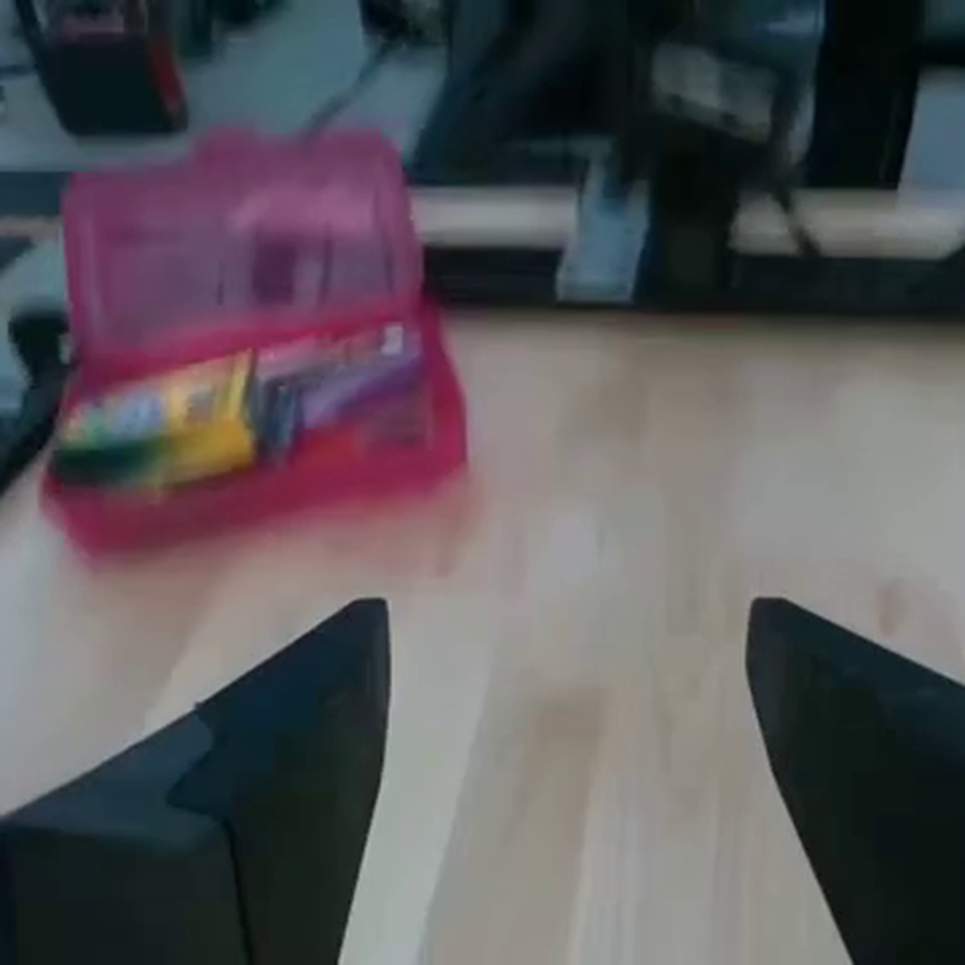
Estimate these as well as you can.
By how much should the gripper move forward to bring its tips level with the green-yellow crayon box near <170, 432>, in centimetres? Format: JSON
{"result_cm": 32.6}

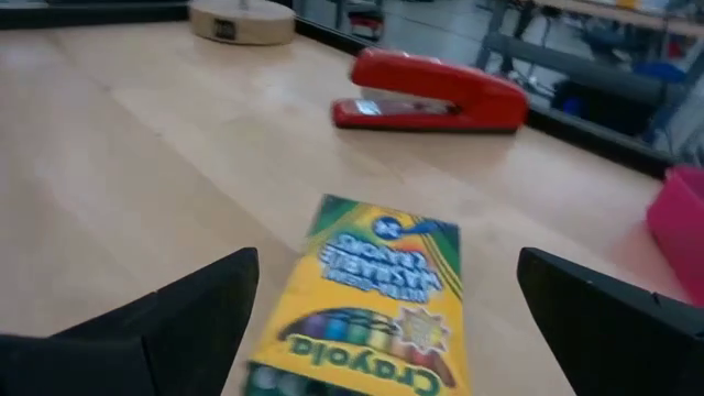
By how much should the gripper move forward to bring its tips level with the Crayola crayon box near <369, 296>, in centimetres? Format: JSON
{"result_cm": 2.3}

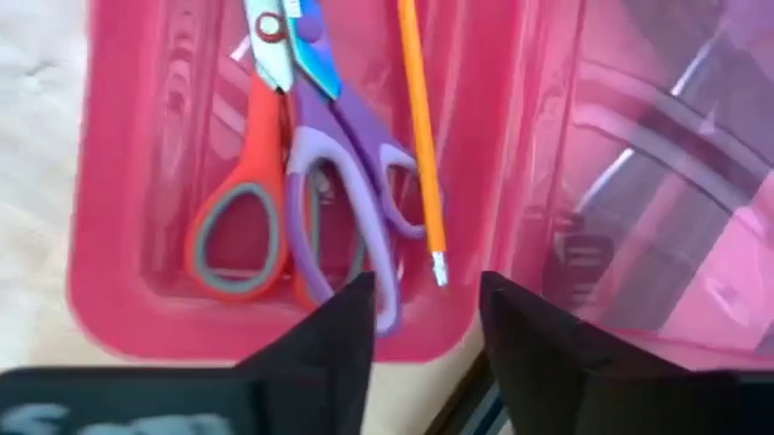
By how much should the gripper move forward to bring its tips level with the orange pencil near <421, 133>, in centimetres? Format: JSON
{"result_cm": 7.7}

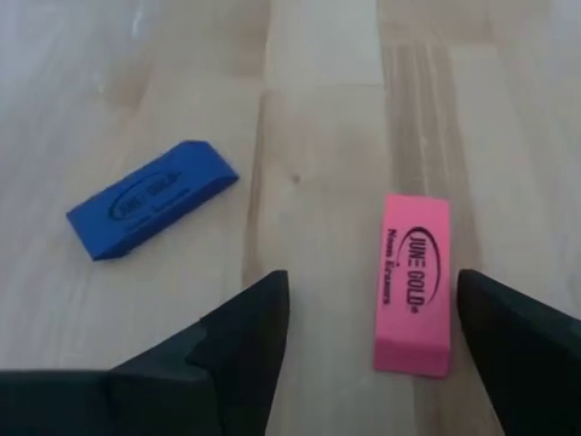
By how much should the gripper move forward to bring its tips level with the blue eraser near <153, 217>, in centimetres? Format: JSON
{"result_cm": 1.4}

